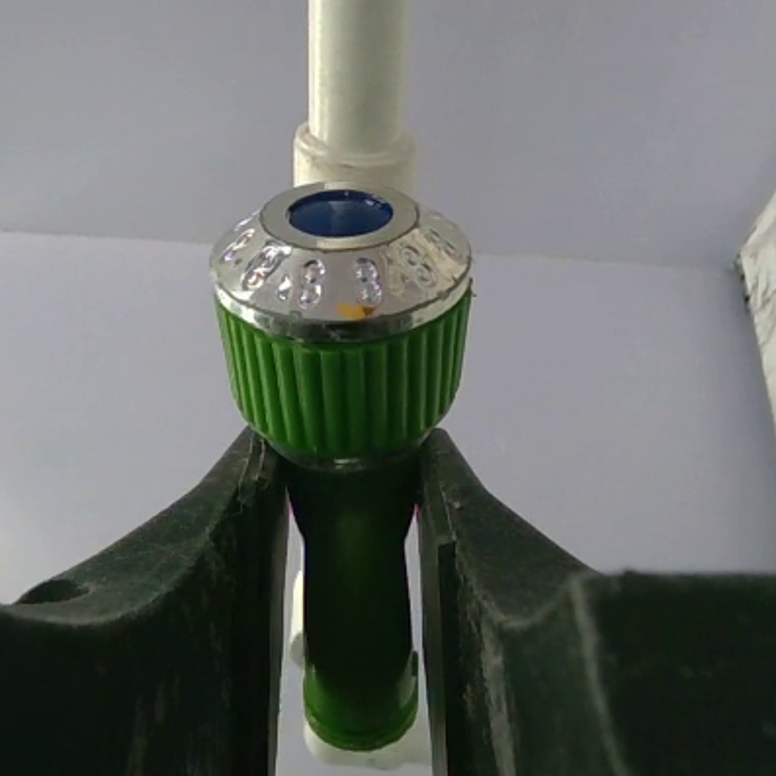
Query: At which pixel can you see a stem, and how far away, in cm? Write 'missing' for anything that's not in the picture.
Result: column 350, row 542, 12 centimetres
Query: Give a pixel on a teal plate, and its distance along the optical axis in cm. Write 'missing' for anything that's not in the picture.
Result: missing
